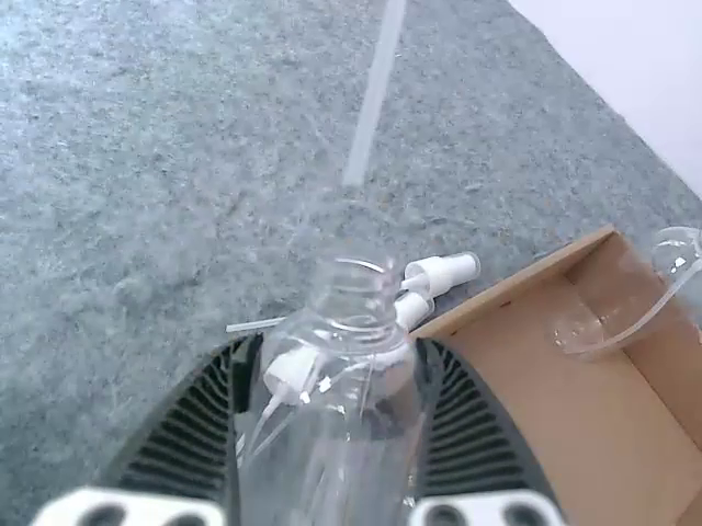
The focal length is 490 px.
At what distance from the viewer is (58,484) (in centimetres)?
21.1

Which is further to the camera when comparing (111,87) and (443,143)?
(443,143)

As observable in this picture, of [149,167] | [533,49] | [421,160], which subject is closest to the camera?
[149,167]

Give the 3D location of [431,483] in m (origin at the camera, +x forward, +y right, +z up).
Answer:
(0.086, 0.012, -0.038)

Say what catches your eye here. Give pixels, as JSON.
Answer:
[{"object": "clear bottle", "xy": [348, 329]}]

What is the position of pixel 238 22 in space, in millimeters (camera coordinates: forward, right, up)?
(383, -94, 187)

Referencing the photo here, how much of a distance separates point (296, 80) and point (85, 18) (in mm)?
146

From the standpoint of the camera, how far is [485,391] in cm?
10.7

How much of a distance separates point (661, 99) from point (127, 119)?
0.478 meters

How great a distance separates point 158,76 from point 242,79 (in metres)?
0.055

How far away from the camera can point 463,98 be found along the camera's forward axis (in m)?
0.448

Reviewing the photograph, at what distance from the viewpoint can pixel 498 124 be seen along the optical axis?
447 mm

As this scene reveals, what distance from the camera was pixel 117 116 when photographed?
0.304 metres

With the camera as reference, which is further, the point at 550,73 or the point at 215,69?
the point at 550,73

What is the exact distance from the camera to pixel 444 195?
378mm

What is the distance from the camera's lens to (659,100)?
485 millimetres

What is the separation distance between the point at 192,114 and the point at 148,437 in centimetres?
27.2

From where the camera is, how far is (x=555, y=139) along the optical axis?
460 mm
